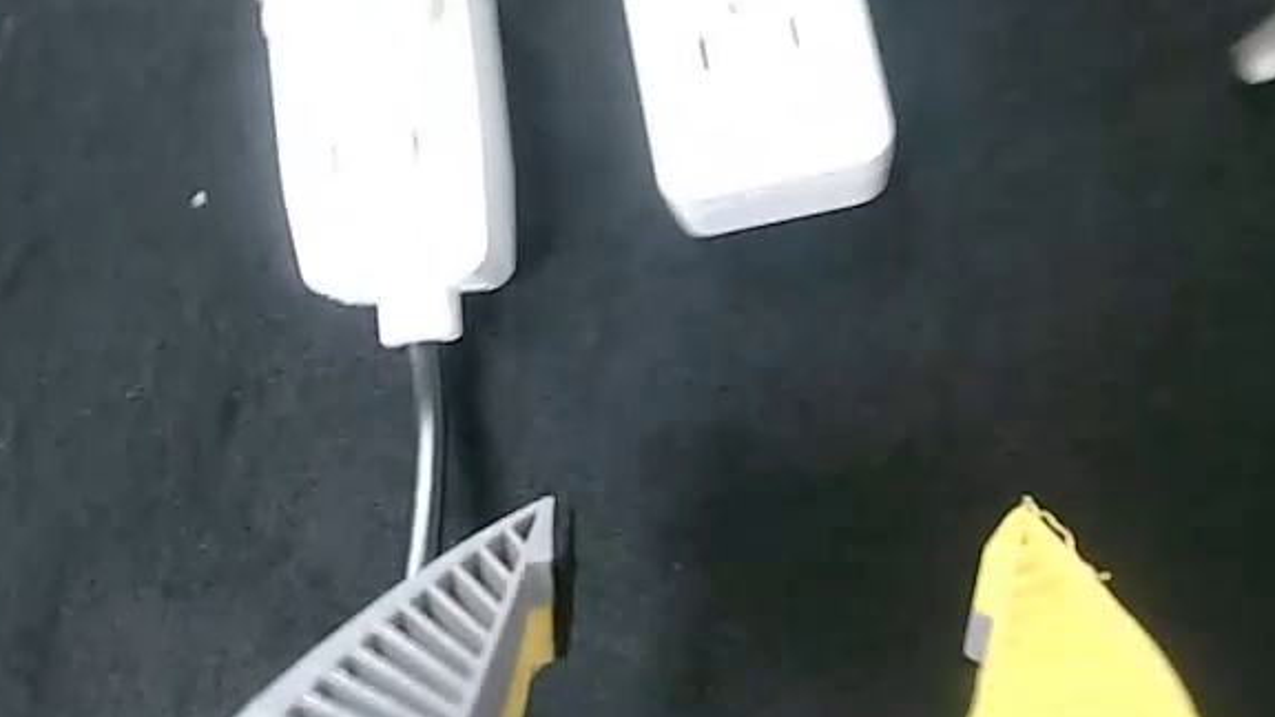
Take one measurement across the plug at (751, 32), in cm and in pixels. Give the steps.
Real span: about 3.0 cm
Edge pixels: (633, 56), (866, 10)
Span in the image = sqrt((866 - 633)^2 + (56 - 10)^2) = 237 px
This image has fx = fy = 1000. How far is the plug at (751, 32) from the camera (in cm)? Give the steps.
Distance from the camera = focal length * real span / span in the image = 1000 * 3.0 / 237 = 12.7 cm
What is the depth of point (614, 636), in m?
0.148
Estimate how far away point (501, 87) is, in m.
0.149
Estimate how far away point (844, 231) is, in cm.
14.7
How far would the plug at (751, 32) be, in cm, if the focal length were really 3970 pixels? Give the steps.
Distance from the camera = focal length * real span / span in the image = 3970 * 3.0 / 237 = 50.3 cm
